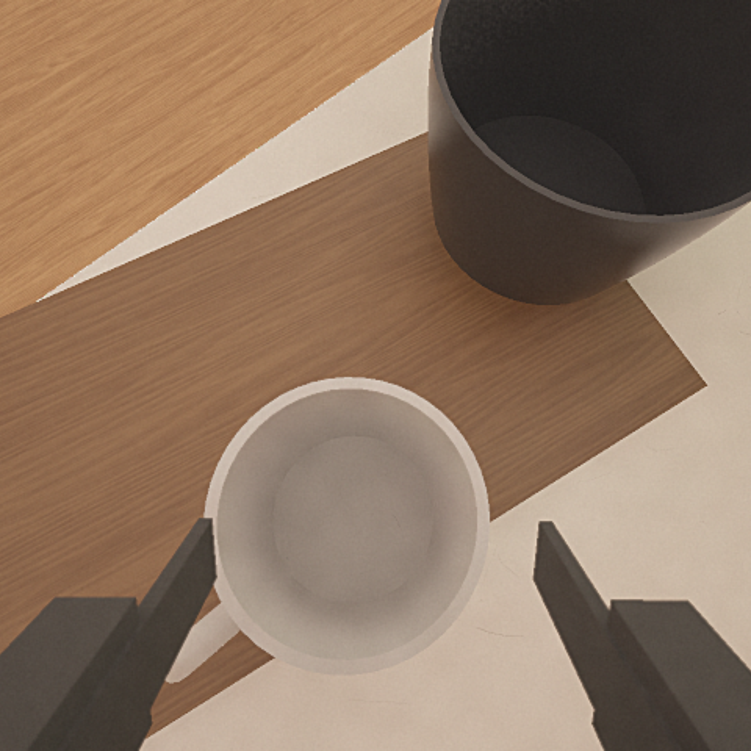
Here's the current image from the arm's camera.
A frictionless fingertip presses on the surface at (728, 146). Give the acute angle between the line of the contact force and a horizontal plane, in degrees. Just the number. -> 7
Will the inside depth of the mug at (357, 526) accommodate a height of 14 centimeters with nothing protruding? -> No
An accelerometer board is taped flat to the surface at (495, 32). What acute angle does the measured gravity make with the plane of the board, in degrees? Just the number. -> 7
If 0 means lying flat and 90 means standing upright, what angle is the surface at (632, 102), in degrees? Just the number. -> 80
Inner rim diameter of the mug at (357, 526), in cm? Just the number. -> 8
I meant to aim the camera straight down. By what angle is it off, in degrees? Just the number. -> 17
